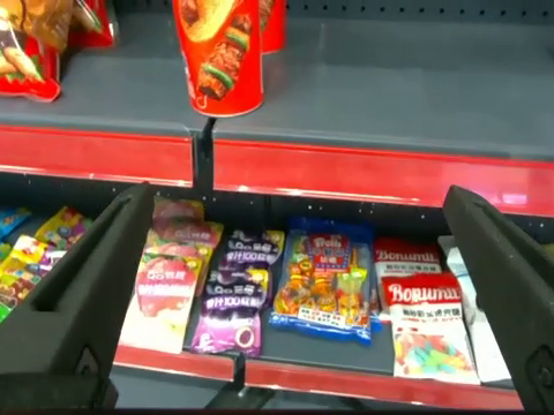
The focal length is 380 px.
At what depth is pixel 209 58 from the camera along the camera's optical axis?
0.292 metres

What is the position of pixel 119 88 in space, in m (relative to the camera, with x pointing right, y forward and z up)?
(-0.150, 0.360, 0.113)

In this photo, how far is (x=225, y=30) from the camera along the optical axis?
0.916 feet

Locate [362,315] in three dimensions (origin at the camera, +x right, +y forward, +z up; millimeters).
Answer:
(135, 594, -170)

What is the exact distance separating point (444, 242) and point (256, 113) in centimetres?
50.5

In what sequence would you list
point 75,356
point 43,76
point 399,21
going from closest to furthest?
1. point 75,356
2. point 43,76
3. point 399,21

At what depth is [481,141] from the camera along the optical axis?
289mm

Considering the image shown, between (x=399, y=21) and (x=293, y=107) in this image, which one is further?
(x=399, y=21)

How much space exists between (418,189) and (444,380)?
1.323 ft

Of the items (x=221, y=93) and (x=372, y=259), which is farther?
(x=372, y=259)

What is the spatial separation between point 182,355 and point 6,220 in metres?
0.498

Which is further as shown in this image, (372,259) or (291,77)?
(372,259)

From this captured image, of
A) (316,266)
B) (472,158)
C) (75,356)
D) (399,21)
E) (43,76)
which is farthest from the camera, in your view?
(316,266)

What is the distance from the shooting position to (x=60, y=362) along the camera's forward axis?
0.221 ft

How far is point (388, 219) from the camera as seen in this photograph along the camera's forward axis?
2.362 feet

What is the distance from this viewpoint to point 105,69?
0.390m

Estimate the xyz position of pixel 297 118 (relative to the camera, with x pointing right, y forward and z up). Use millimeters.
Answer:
(16, 313, 73)

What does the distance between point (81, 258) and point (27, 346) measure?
2.7 centimetres

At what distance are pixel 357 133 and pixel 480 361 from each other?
465 millimetres

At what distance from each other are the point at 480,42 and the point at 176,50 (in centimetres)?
34.8

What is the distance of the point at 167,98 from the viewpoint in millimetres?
343

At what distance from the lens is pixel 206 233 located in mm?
729

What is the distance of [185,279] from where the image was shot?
63.4 centimetres
